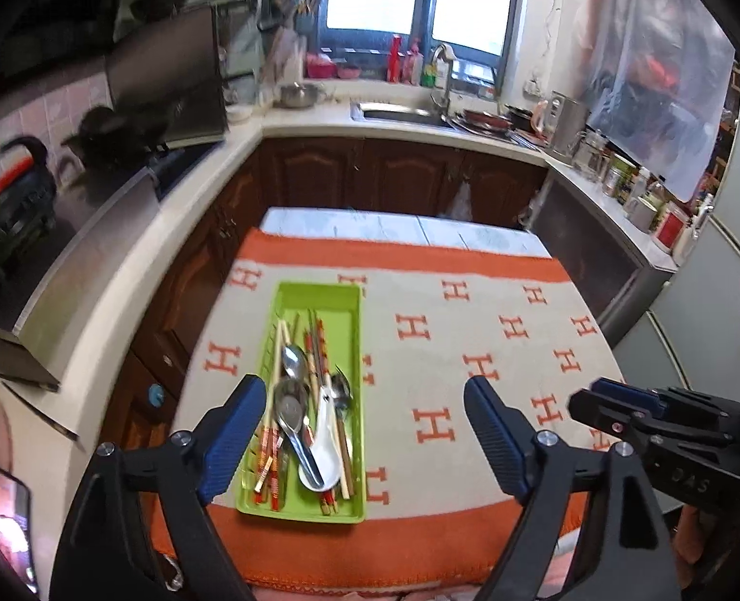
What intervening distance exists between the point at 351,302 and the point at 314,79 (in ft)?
4.273

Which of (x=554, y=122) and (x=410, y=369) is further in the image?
(x=554, y=122)

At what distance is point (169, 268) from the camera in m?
0.410

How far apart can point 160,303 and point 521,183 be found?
1.241 metres

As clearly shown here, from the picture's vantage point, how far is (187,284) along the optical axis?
1.610 feet

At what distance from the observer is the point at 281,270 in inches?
18.86

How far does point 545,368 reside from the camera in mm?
393

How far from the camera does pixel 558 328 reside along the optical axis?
0.455 m

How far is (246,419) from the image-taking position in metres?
0.096

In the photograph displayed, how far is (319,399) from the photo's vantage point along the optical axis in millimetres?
319

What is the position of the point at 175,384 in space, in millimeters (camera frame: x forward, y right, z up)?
(425, -343, -151)

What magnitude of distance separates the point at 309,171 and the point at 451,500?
1.011 m

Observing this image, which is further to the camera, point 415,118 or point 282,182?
point 415,118

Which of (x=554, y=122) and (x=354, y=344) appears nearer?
(x=354, y=344)

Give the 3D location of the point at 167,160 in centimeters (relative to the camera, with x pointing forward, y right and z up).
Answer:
(56.6, -52.0, 35.7)

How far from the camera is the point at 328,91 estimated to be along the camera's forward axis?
1.150m

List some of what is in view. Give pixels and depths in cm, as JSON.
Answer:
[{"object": "sink", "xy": [402, 114], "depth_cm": 110.3}, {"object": "fork", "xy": [342, 391], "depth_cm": 32.8}, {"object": "blanket", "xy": [470, 338], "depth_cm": 42.1}]

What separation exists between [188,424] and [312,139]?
2.964 feet
